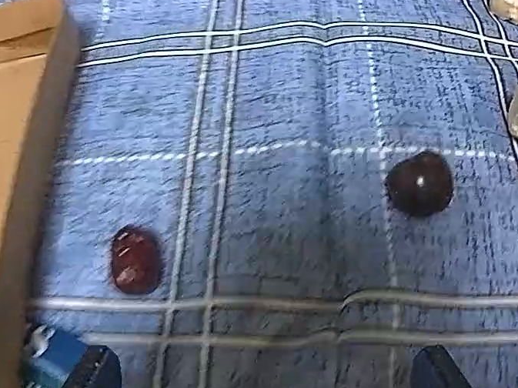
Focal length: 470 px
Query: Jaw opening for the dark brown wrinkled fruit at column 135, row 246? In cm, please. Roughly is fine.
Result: Around 2 cm across.
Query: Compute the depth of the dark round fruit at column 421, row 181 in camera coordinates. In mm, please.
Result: About 175 mm.
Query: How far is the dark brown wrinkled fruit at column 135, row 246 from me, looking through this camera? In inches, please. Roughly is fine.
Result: It's 7 in away.
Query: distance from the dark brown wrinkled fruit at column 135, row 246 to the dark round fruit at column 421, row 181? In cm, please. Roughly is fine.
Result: 11 cm or so.
